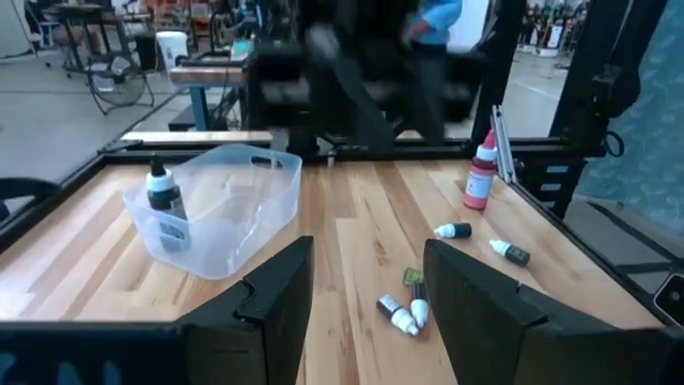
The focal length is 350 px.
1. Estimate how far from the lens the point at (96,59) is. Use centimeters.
approximately 427.8 cm
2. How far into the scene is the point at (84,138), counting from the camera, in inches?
approximately 116.6 in
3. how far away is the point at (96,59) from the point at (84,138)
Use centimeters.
approximately 197.8 cm
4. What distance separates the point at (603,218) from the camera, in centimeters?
approximately 227.4 cm
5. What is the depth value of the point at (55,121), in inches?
approximately 130.1 in
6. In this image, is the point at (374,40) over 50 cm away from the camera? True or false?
false
